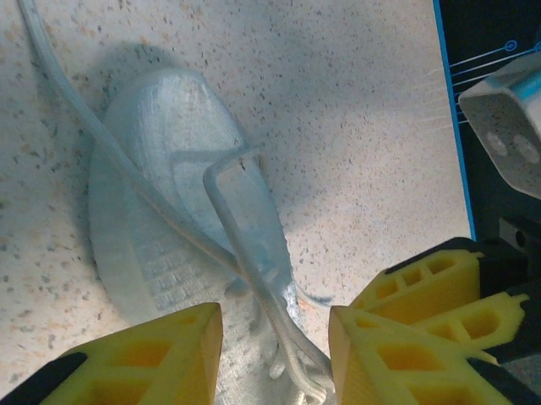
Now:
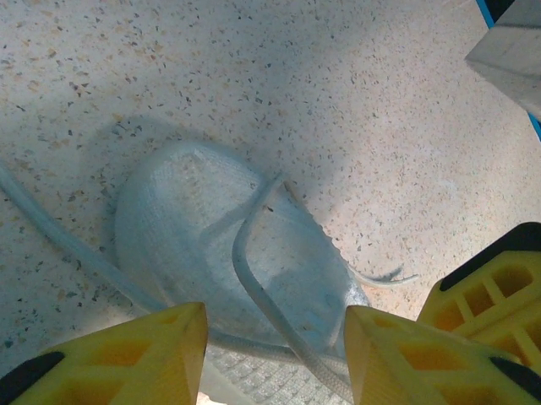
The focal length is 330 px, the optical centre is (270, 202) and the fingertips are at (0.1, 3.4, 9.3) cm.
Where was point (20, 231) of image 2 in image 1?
[16, 77]
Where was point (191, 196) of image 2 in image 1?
[184, 117]
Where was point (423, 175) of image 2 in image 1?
[374, 231]
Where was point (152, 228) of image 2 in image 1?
[143, 117]
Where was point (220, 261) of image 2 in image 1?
[184, 185]
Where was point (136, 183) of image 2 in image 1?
[143, 80]
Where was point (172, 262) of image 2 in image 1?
[148, 151]
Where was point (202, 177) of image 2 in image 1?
[199, 108]
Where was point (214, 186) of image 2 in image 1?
[205, 122]
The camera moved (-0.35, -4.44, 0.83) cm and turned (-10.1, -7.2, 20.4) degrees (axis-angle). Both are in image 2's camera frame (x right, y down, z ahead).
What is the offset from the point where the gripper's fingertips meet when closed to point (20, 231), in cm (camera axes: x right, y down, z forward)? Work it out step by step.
In image 1: (16, 77)
Lens distortion: small
With the camera's turn undone = (16, 77) rotated by (10.1, 7.2, -20.4) degrees = (29, 111)
Shift in y = 111 - 231 = -120 px
Pixels from centre = 111 - 202 = -91 px
Depth = (focal length × move down - pixels from centre × move ahead) / shift = (330 × (-4.44) - (-91) × 0.83) / (-120) = (-1465.2 - (-75.53)) / (-120) = -1389.67 / (-120) = 11.6 cm
Right of the camera = (x - centre x) × depth / focal length = (20 - 270) × 11.6 / 330 = -8.8 cm
Down from the camera = (y - centre y) × depth / focal length = (231 - 202) × 11.6 / 330 = 1.0 cm
Offset = (right, down, depth) - fingertips = (-8.8, 1.0, 11.6) - (0.1, 3.4, 9.3) = (-8.9, -2.4, 2.3) cm
Is that point where the fingertips would close? no
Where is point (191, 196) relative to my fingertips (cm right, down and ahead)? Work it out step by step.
In image 1: (184, 117)
Lens distortion: small
With the camera's turn undone = (184, 117) rotated by (10.1, 7.2, -20.4) degrees = (188, 86)
Shift in y = 86 - 196 = -110 px
Pixels from centre = 86 - 202 = -116 px
Depth = (focal length × move down - pixels from centre × move ahead) / shift = (330 × (-4.44) - (-116) × 0.83) / (-110) = (-1465.2 - (-96.28)) / (-110) = -1368.92 / (-110) = 12.4 cm
Right of the camera = (x - centre x) × depth / focal length = (191 - 270) × 12.4 / 330 = -3.0 cm
Down from the camera = (y - centre y) × depth / focal length = (196 - 202) × 12.4 / 330 = -0.2 cm
Offset = (right, down, depth) - fingertips = (-3.0, -0.2, 12.4) - (0.1, 3.4, 9.3) = (-3.1, -3.6, 3.1) cm
Is that point where the fingertips would close? no
